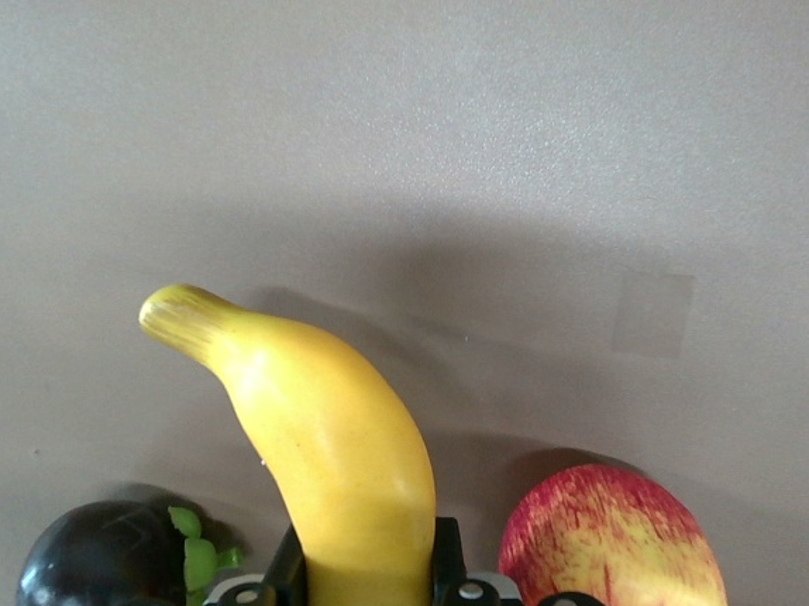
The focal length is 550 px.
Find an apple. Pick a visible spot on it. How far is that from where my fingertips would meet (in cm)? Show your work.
Where the fingertips would meet: pixel (374, 550), depth ≈ 16.4 cm
Apple: pixel (603, 532), depth ≈ 15.7 cm
Ahead = object depth - fingertip depth = 15.7 - 16.4 = -0.7 cm
Right of the fingertips ≈ 6.7 cm
Down from the fingertips ≈ -0.8 cm
Straight-line distance = √(ahead² + right² + down²) = √((-0.7)² + 6.7² + (-0.8)²) = 6.8 cm
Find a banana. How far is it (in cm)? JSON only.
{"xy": [337, 440], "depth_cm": 12.8}
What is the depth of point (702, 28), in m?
0.16
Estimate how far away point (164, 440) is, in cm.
22.0
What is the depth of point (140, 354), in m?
0.21
